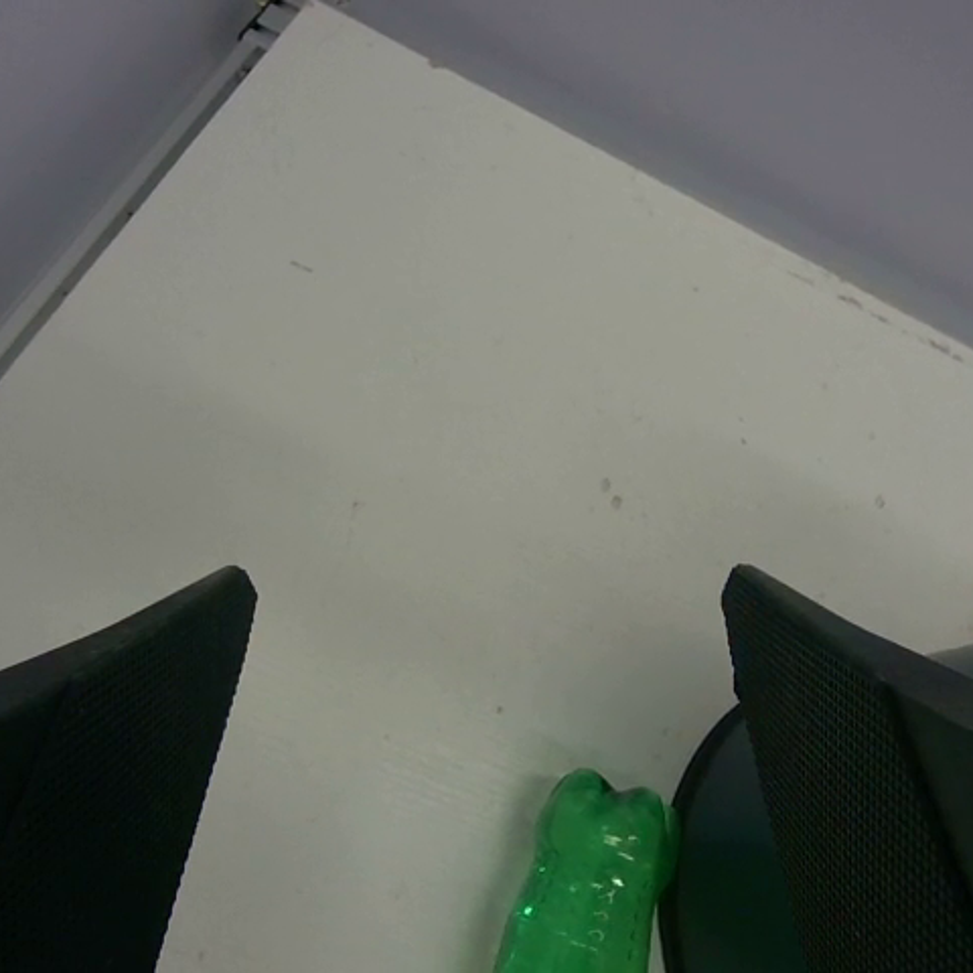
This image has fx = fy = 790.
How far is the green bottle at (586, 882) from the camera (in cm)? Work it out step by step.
Physical size ≈ 5.3 cm
Edges: (531, 868), (657, 900)
Size in the image = √((657 − 531)² + (900 − 868)²) = 130 px
Depth = focal length × physical size ÷ size in the image = 790 × 5.3 ÷ 130 = 32.2 cm
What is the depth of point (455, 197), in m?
0.487
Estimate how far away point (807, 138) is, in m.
0.517
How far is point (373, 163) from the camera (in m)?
0.480
